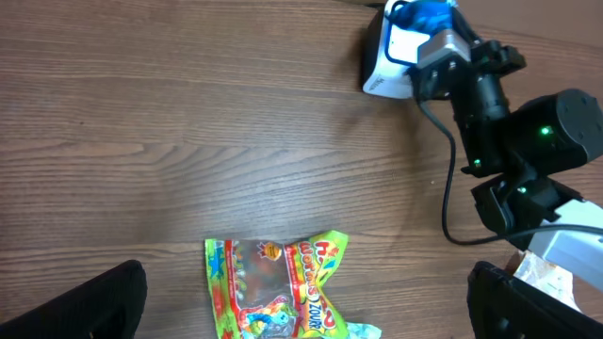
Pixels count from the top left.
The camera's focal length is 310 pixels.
Operator: what depth is the packet at pixel (268, 276) at
(in centimetres)
Robot: ~35.8 cm
Operator: Relative to where the hand is now, is the packet at pixel (268, 276) left or right?
Robot: left
